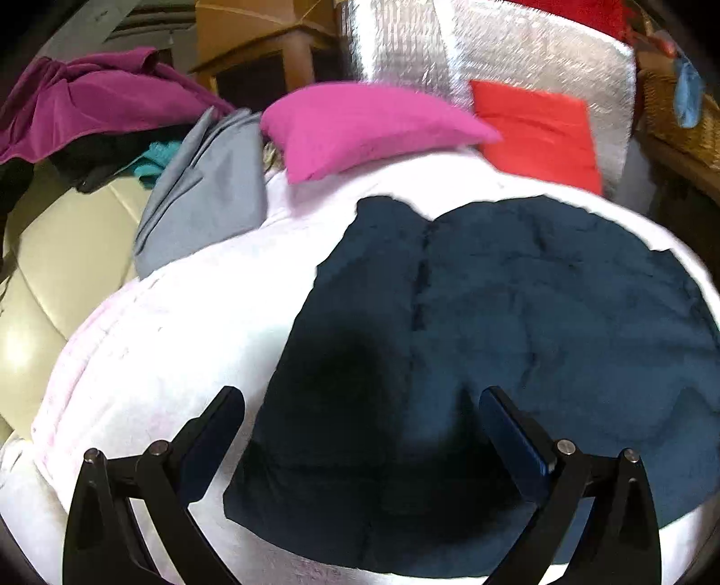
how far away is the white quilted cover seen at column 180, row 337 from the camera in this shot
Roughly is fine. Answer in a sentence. The depth is 242 millimeters.
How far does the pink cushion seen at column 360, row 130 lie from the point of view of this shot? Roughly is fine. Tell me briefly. 353 millimeters or so.
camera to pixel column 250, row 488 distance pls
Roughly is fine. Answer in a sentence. I'd estimate 100 millimeters.
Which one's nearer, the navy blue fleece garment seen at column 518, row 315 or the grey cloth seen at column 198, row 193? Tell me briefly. Going with the navy blue fleece garment.
